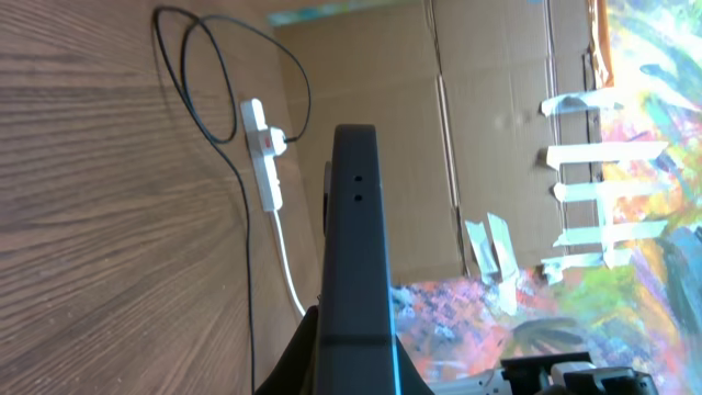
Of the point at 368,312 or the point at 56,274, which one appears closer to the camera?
the point at 368,312

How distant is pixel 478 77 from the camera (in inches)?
39.36

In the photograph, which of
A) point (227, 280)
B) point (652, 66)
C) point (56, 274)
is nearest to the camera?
point (56, 274)

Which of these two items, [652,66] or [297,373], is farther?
[652,66]

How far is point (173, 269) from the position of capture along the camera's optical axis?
36.4 cm

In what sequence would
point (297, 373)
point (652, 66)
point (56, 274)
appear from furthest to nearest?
point (652, 66)
point (56, 274)
point (297, 373)

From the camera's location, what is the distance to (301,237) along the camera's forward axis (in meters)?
0.924

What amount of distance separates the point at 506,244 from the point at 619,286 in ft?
1.254

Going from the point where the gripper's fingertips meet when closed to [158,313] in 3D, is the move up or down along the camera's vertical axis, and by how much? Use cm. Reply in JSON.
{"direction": "down", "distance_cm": 7.3}

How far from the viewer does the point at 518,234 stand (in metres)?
1.076

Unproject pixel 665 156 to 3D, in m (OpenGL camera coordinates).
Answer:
(0.908, 0.121, -1.022)

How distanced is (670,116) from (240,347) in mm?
1256

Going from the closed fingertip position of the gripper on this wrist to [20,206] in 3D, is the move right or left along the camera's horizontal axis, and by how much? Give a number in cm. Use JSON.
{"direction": "left", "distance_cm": 20.4}

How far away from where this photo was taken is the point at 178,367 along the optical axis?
345mm

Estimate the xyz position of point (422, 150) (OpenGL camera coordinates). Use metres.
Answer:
(0.208, 0.138, -1.045)

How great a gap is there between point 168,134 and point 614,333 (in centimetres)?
136.2

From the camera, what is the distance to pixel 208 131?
1.624 ft

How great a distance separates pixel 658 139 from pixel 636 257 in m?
0.353

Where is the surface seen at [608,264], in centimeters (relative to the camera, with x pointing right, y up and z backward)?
(78.6, -20.5, -108.3)

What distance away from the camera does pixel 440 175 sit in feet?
3.460

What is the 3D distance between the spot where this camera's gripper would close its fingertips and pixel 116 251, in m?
0.274

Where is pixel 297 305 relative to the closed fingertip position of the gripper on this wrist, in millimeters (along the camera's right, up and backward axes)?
(-114, -194, -661)

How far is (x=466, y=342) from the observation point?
1.155 metres

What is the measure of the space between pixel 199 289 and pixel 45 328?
186 millimetres

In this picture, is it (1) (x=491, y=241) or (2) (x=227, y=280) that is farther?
(1) (x=491, y=241)

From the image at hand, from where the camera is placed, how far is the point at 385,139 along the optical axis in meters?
1.044

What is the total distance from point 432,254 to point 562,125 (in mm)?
525
